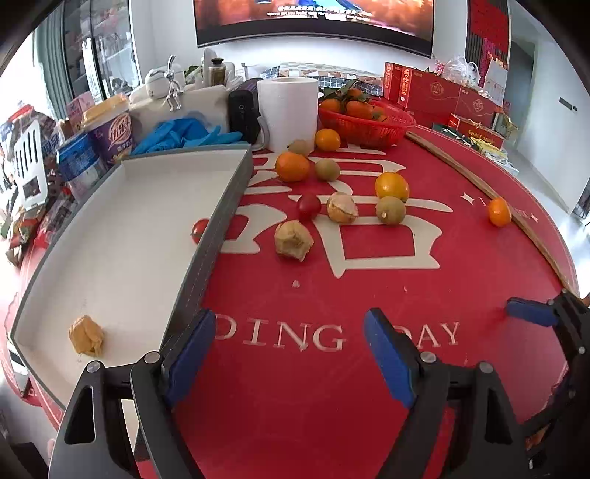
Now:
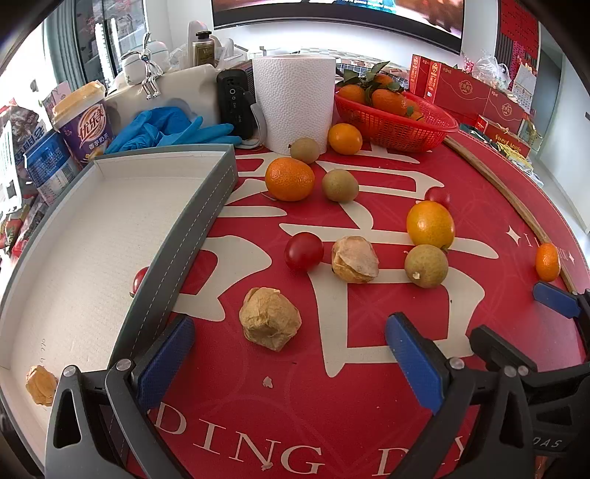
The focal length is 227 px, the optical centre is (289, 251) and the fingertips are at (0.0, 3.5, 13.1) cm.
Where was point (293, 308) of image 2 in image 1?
[308, 232]
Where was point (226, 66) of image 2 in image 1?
[233, 87]
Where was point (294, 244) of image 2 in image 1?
[302, 201]
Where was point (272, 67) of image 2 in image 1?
[273, 89]
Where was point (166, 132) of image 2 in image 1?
[188, 138]
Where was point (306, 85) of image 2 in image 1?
[299, 101]
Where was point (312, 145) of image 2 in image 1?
[304, 145]
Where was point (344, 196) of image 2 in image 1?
[331, 176]
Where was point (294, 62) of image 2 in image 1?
[290, 85]
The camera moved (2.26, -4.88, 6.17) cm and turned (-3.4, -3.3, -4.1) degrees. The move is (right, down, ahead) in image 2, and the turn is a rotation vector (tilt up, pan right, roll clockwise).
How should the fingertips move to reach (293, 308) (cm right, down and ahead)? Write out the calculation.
In image 1: (308, 232)
Lens distortion: small
Without the rotation = (308, 232) rotated by (3.4, 3.3, 4.1) degrees = (323, 220)
Disparity in y = 220 - 308 = -88 px
Pixels from centre = 220 - 251 = -31 px
Depth = (focal length * move down - pixels from centre * move ahead) / disparity = (227 * (-4.88) - (-31) * 6.17) / (-88) = (-1107.76 - (-191.27)) / (-88) = -916.49 / (-88) = 10.4 cm
Right of the camera = (x - centre x) * depth / focal length = (293 - 289) * 10.4 / 227 = 0.2 cm
Down from the camera = (y - centre y) * depth / focal length = (308 - 251) * 10.4 / 227 = 2.6 cm
Offset = (right, down, depth) - fingertips = (0.2, 2.6, 10.4) - (0.0, 3.5, 13.1) = (0.2, -0.9, -2.7) cm
Would the fingertips close on that exact spot? maybe
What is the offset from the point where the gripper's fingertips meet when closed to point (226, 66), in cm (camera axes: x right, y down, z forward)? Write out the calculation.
In image 1: (233, 87)
Lens distortion: too large to triangulate
Depth by eye ≈ 18.9 cm
Right of the camera ≈ -7.2 cm
Down from the camera ≈ -21.2 cm
Offset = (right, down, depth) - fingertips = (-7.2, -21.2, 18.9) - (0.0, 3.5, 13.1) = (-7.2, -24.7, 5.8) cm
Would the fingertips close on that exact spot? no
